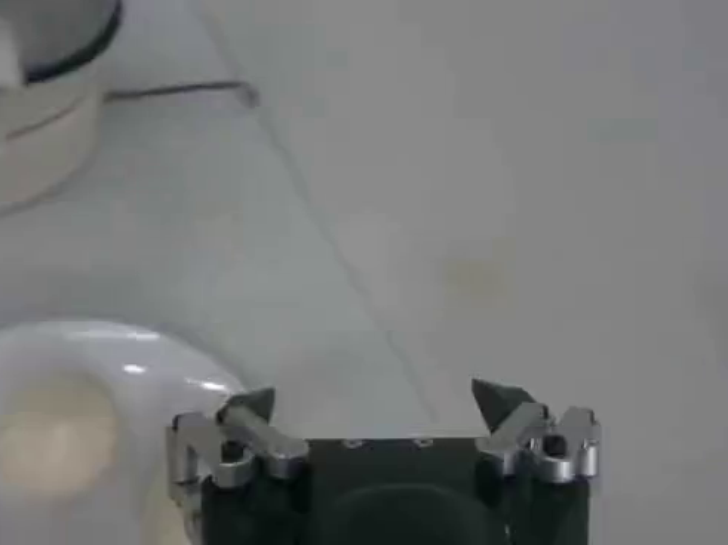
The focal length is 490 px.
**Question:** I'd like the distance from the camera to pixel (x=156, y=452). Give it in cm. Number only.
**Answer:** 37.7

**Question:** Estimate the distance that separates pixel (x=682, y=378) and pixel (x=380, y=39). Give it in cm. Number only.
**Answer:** 40.0

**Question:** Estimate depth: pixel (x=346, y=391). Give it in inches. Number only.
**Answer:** 20.0

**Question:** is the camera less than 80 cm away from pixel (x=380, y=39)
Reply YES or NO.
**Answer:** YES

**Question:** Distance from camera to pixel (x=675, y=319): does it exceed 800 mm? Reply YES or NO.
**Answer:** NO

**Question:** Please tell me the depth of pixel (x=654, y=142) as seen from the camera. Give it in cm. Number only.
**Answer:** 35.3

